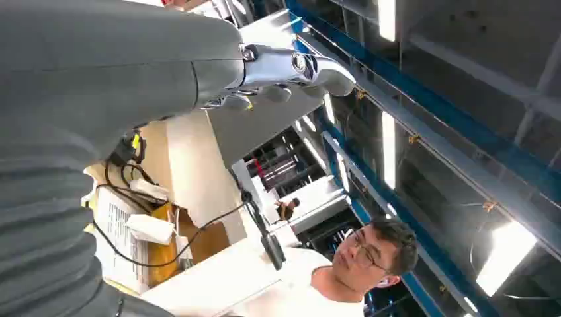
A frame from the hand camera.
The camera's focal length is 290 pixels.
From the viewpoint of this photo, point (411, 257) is 27.6 inches away.
